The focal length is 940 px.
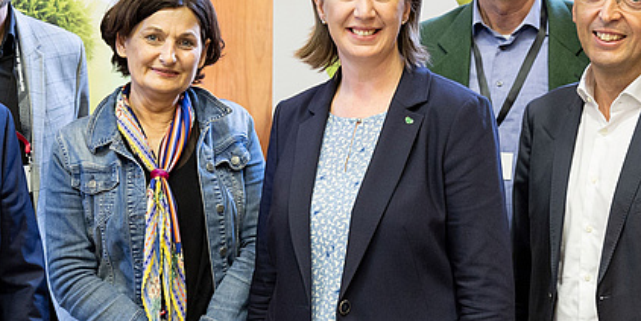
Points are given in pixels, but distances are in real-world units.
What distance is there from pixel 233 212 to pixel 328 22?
55cm

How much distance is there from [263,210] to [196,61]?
0.45 meters

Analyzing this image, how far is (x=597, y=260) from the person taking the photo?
1.92 metres

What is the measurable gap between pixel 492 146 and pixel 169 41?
0.87 meters

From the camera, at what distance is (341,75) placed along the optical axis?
2.20m

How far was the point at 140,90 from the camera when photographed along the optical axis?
7.85 ft

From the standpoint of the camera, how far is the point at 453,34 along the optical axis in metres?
3.00

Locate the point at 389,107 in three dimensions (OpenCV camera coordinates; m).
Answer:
(0.15, -0.11, 2.03)

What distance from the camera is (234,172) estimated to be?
7.80 ft

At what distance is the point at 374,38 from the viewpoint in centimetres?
204

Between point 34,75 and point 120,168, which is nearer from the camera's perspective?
point 120,168

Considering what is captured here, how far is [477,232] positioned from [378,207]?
21 centimetres

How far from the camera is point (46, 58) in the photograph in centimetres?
313

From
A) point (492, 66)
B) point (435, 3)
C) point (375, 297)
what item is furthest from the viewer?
point (435, 3)

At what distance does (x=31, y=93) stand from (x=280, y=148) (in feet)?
3.91

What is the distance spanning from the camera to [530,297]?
2.02m

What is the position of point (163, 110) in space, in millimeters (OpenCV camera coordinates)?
(-397, -126, 2419)

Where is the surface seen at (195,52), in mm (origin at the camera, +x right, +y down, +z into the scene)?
(-314, -270, 2404)

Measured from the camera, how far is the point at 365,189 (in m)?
1.95

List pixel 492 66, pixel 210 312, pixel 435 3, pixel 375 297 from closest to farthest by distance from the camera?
pixel 375 297 < pixel 210 312 < pixel 492 66 < pixel 435 3

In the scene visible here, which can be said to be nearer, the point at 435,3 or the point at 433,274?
the point at 433,274

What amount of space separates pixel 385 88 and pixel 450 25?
39.9 inches

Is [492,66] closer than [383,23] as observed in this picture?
No
